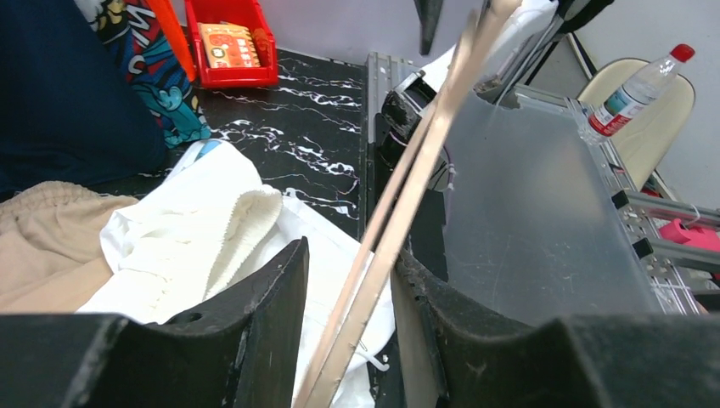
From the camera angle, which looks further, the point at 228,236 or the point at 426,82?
the point at 426,82

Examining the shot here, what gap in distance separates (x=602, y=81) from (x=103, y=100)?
4.154 ft

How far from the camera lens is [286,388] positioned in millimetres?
98

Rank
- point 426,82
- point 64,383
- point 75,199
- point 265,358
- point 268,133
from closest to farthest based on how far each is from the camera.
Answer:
point 64,383 → point 265,358 → point 75,199 → point 426,82 → point 268,133

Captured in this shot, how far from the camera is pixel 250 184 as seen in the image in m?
0.430

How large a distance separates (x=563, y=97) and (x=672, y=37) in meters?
1.898

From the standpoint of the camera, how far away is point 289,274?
0.107m

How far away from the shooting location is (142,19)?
0.399 meters

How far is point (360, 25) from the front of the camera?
28.26 inches

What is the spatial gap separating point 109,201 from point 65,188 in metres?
0.049

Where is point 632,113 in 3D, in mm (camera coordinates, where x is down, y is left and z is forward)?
(-189, -562, 730)

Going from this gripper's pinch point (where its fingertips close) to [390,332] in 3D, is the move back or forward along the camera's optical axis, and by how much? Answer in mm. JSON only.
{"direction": "forward", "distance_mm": 257}

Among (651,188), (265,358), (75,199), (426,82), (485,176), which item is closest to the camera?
(265,358)

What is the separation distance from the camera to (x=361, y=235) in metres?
0.518

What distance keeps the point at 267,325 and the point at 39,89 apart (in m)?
0.446

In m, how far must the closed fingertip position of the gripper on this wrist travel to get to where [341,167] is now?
0.438

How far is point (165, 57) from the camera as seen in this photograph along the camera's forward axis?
44.5 centimetres

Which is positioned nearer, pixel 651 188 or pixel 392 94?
pixel 392 94

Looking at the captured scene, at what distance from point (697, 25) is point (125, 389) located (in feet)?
9.357

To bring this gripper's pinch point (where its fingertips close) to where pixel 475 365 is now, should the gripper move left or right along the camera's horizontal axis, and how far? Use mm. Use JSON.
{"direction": "right", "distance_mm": 19}

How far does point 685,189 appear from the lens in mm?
1966

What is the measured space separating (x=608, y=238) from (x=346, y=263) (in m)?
0.504

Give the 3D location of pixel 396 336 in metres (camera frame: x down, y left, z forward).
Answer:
(0.155, -0.052, 0.443)

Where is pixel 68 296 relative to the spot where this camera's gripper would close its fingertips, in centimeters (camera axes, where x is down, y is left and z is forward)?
(6.5, 26.5, 19.0)

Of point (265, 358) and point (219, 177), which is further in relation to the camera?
point (219, 177)

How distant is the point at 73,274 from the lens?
353 mm

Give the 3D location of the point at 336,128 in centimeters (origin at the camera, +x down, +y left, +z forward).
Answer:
(-13.4, 2.8, 62.5)
